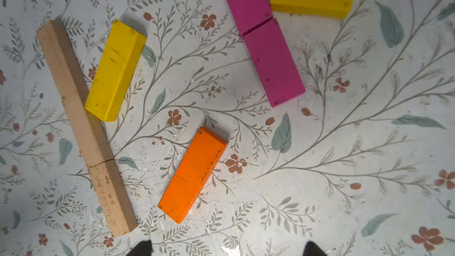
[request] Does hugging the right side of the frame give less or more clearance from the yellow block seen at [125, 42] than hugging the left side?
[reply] more
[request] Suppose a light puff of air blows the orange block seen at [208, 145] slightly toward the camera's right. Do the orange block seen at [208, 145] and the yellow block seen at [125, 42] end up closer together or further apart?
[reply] further apart
